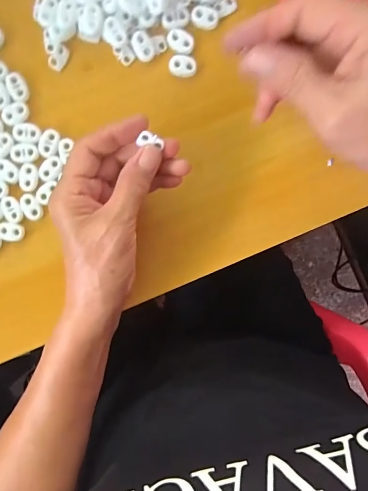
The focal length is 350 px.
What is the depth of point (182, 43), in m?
0.28
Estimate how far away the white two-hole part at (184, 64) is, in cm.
29.1
